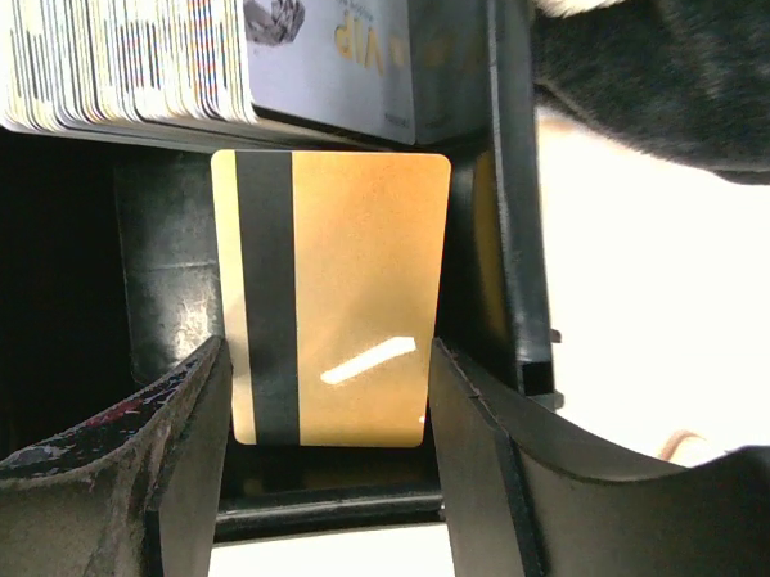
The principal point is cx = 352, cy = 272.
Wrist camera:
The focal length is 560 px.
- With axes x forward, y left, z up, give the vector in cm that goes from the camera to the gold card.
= (13.5, -0.2, -0.2)
